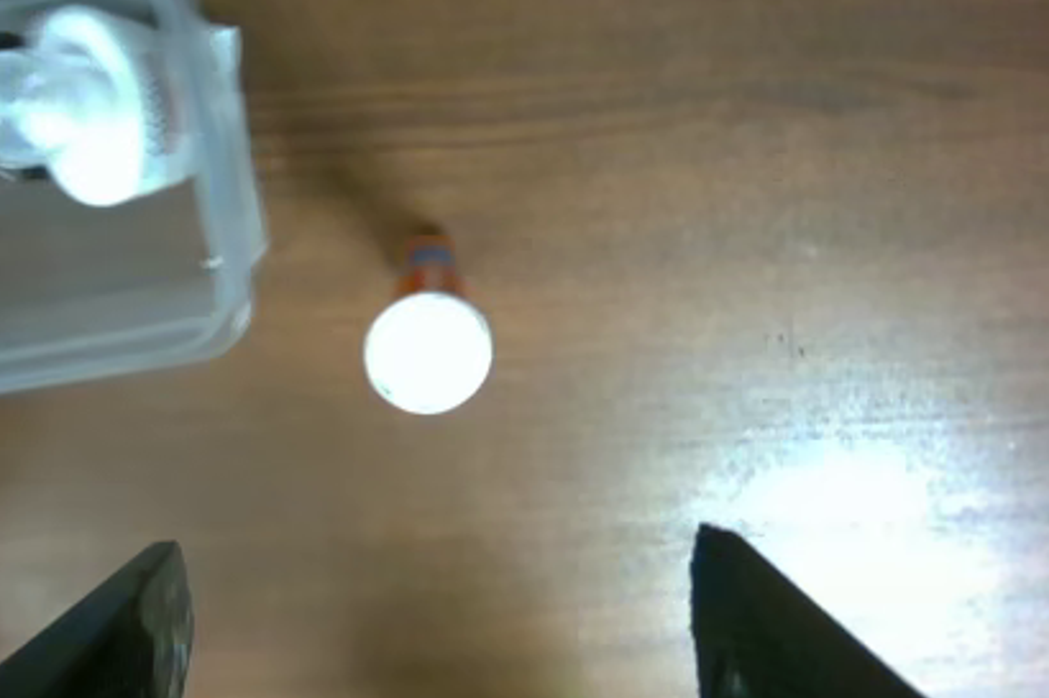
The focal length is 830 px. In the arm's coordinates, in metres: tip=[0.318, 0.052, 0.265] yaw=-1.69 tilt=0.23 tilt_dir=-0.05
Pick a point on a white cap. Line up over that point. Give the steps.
White cap: pixel (428, 346)
Going straight down, the gripper lands at: (417, 311)
Gap right in the picture ≈ 0.003 m
Gap up in the picture ≈ -0.011 m
Picture right, in the arm's axes = (cos(yaw), sin(yaw)) = (cos(-1.69), sin(-1.69)) = (-0.119, -0.993)
Picture up, in the arm's axes = (-sin(yaw), cos(yaw)) = (0.993, -0.119)
Move = gap right · picture right + gap up · picture up = 0.003 · (-0.119, -0.993) + (-0.011) · (0.993, -0.119) = (-0.011, -0.002) m
New position = tip + move = (0.318, 0.052) + (-0.011, -0.002) = (0.307, 0.050) m
Length of the move = √((-0.011)² + (-0.002)²) = 0.011 m
Lined up already (within 0.02 m)? 0.011 < 0.02, so yes
